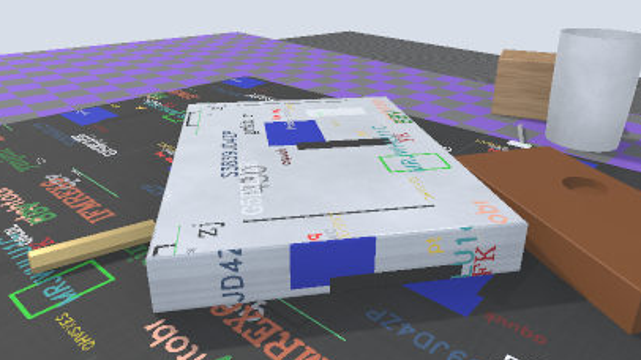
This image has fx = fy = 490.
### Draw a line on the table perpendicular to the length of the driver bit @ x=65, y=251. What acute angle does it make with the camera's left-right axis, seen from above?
57°

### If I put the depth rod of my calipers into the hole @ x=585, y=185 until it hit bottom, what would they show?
4 millimeters

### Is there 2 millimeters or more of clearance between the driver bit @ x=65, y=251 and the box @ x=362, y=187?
yes

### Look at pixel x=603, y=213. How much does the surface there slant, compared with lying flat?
0°

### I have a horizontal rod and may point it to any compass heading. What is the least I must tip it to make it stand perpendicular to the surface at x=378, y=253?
0°

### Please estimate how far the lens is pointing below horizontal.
25°

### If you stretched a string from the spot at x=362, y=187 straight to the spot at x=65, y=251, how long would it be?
129 millimeters

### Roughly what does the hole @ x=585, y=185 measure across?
22 millimeters

